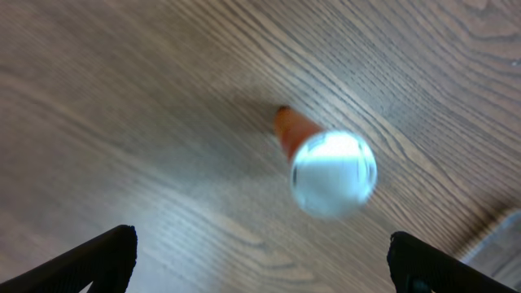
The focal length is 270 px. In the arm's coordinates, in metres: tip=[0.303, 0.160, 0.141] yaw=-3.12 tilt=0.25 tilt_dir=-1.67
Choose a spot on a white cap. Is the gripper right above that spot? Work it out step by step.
White cap: pixel (334, 166)
Spot straight below the gripper: (255, 151)
Offset right in the picture ≈ 0.029 m
Offset up in the picture ≈ 0.025 m, after correcting for the viewing angle (in raw pixels, the point is below the landing spot)
Picture right, in the arm's axes = (cos(yaw), sin(yaw)) = (cos(-3.12), sin(-3.12)) = (-1.000, -0.022)
Picture up, in the arm's axes = (-sin(yaw), cos(yaw)) = (0.022, -1.000)
Move = offset right × picture right + offset up × picture up = 0.029 × (-1.000, -0.022) + 0.025 × (0.022, -1.000) = (-0.028, -0.026) m
New position = tip + move = (0.303, 0.160) + (-0.028, -0.026) = (0.275, 0.134) m
Distance to move = √((-0.028)² + (-0.026)²) = 0.038 m
Lined up (within 0.02 m)? 0.038 ≥ 0.02, so no
